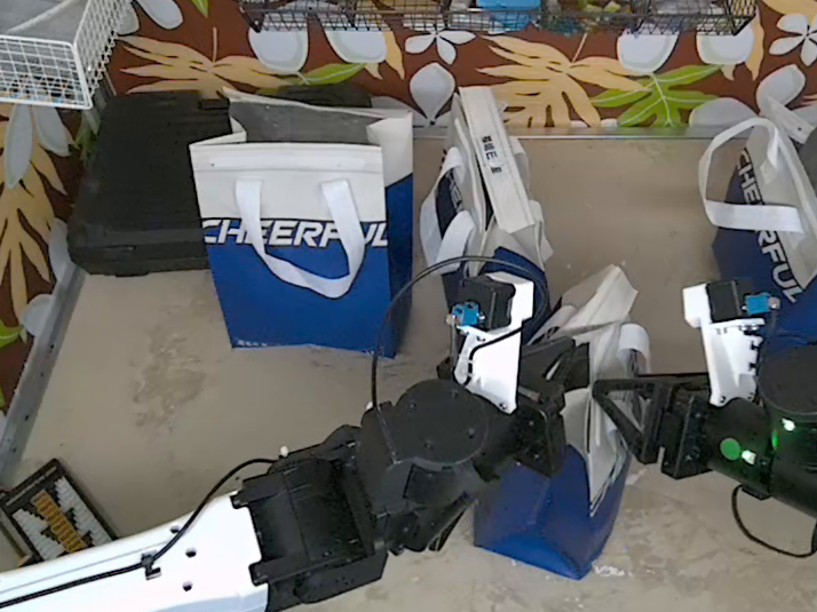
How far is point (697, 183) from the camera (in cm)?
92.7
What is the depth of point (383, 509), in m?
0.499
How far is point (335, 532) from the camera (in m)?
0.508
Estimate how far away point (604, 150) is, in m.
1.228
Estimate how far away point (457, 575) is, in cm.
85.0
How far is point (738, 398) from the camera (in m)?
0.618
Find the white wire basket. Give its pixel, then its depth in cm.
(21, 9), 85.8 cm
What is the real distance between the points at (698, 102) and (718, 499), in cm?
58.2
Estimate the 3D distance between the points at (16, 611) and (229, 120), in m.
0.540
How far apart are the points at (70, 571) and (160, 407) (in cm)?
52.1
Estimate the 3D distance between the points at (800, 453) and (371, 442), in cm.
26.7
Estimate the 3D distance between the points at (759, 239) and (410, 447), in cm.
57.6
